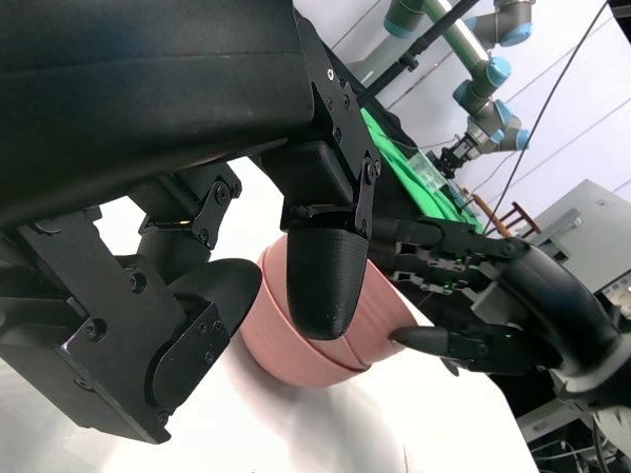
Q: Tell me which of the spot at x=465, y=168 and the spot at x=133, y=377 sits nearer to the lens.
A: The spot at x=133, y=377.
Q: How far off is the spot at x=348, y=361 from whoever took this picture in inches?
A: 11.3 inches.
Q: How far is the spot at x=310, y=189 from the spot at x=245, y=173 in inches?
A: 16.7 inches.
